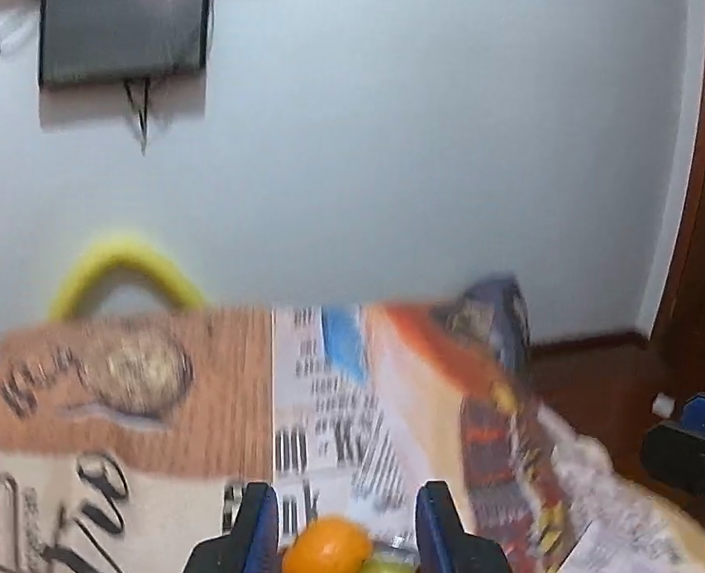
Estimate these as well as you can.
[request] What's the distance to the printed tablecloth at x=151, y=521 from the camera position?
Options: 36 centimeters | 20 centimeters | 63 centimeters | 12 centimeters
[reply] 36 centimeters
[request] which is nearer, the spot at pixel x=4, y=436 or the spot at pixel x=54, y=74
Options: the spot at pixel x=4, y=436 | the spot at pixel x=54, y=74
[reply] the spot at pixel x=4, y=436
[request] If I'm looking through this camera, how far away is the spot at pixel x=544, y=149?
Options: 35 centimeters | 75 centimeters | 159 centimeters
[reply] 159 centimeters
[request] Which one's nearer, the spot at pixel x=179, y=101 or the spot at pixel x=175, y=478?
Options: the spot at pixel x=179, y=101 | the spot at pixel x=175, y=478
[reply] the spot at pixel x=175, y=478
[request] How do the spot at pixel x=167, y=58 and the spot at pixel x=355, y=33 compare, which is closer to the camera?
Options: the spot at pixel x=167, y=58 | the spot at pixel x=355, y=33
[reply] the spot at pixel x=167, y=58
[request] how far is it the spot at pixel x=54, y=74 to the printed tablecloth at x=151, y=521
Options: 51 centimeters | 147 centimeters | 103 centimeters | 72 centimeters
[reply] 103 centimeters
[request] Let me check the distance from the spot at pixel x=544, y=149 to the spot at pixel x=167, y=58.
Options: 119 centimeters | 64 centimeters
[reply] 119 centimeters
